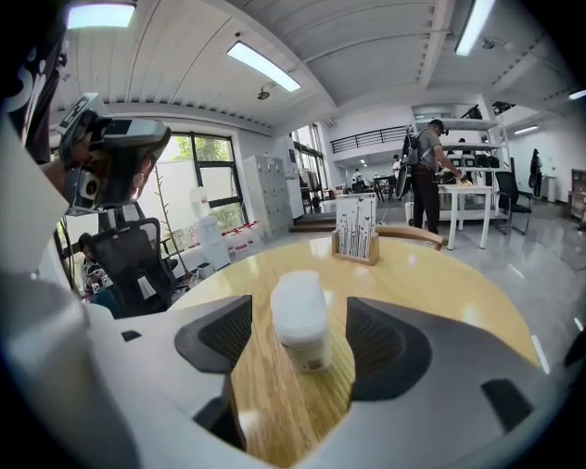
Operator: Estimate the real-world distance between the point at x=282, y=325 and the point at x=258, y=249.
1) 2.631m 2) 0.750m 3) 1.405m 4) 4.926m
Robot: 1) 2.631m
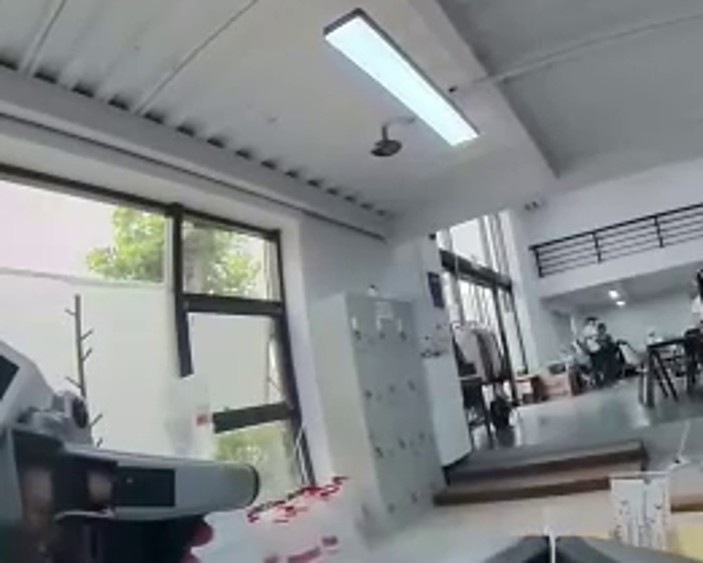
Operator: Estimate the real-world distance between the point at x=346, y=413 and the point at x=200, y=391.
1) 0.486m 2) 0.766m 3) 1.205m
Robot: 3) 1.205m
